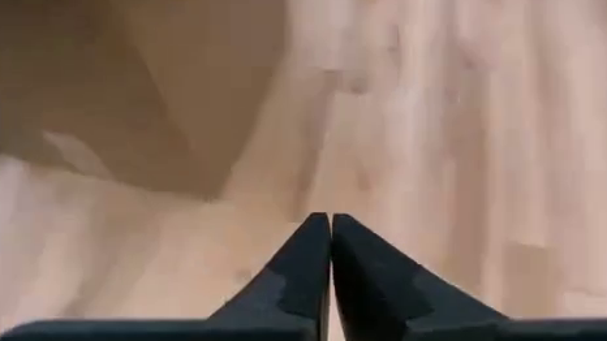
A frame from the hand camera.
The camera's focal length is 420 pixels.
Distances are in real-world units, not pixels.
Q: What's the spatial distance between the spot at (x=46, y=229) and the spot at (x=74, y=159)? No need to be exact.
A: 7 centimetres
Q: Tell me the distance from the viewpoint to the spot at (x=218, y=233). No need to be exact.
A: 39 centimetres
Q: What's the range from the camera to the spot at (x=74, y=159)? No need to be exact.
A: 40 centimetres
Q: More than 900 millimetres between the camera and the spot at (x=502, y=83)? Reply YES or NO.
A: NO
